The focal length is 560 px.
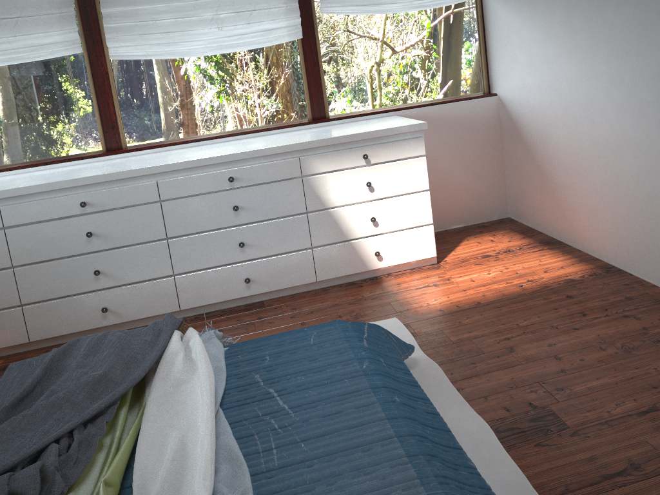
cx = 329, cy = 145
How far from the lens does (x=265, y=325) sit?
2932 millimetres

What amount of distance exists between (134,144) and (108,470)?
2.50 metres

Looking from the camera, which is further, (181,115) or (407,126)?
(181,115)

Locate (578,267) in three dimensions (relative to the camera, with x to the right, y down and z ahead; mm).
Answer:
(1381, 680, 3126)

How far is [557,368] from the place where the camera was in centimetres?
222

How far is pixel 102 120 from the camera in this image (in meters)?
3.58

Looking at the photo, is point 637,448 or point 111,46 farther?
point 111,46

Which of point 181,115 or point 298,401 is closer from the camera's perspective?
point 298,401

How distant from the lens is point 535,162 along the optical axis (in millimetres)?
3689

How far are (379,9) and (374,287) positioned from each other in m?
1.82

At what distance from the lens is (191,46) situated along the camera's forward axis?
3.56 metres

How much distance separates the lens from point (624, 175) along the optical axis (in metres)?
2.89

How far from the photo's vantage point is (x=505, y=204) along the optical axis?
4.14 meters

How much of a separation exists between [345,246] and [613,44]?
1785mm

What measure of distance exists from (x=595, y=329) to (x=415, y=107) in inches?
74.6

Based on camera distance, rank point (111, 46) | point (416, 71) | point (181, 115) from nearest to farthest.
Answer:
point (111, 46) < point (181, 115) < point (416, 71)

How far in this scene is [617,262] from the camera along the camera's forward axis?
10.0 ft

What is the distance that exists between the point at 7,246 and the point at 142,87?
1.24 m

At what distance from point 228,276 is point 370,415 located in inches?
66.6

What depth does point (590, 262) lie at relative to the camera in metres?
3.18

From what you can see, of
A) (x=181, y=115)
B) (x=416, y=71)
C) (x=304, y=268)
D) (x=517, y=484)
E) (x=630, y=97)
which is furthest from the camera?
(x=416, y=71)

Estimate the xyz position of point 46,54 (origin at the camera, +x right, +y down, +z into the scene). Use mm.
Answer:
(-1712, -549, 3391)

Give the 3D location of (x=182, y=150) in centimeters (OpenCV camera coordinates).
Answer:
(-92, 3, 348)
